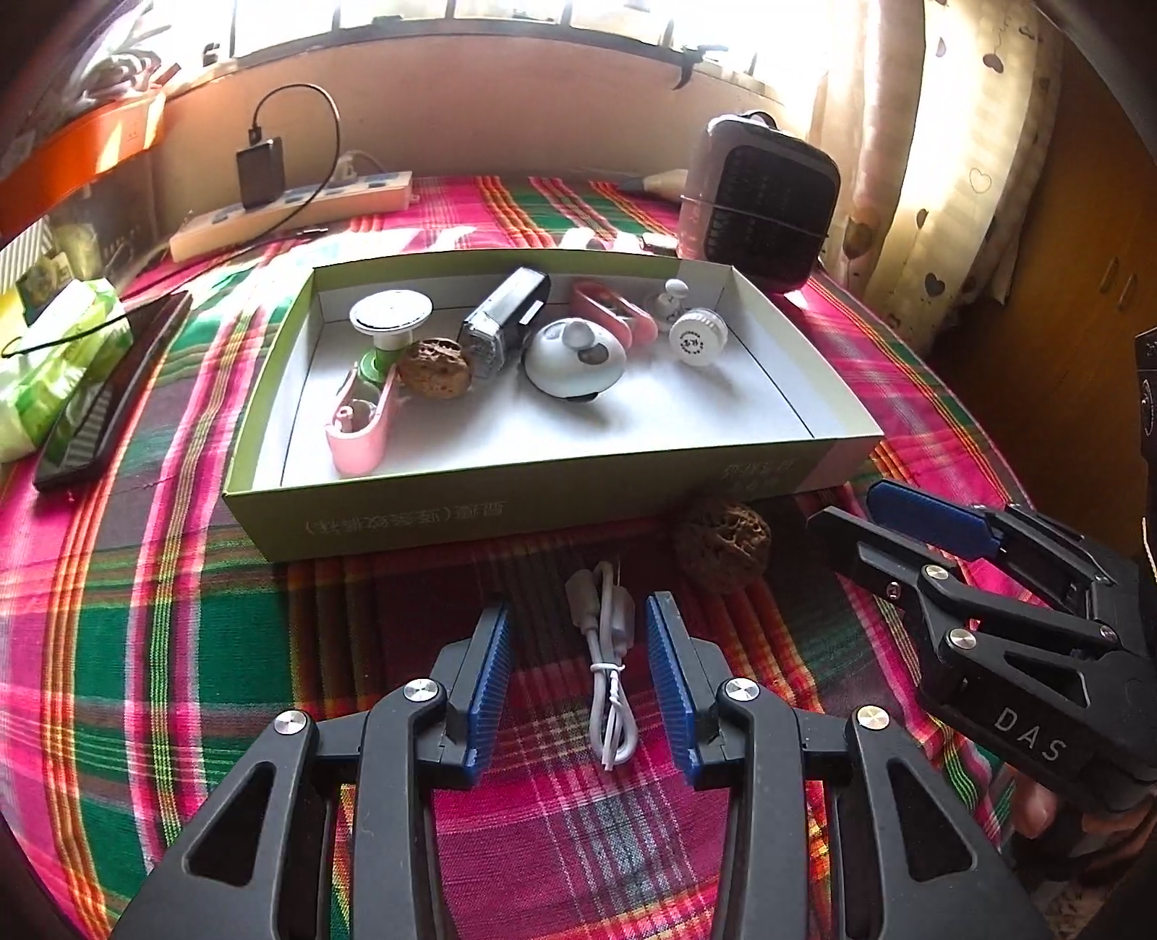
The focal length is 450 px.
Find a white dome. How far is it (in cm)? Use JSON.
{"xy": [575, 358], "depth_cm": 17.5}
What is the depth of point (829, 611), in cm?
14.3
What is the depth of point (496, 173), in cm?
44.7
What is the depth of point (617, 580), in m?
0.127
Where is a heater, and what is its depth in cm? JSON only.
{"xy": [760, 209], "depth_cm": 24.5}
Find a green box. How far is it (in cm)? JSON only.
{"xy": [507, 498], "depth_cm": 12.3}
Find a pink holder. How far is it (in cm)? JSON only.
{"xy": [358, 430], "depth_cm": 14.5}
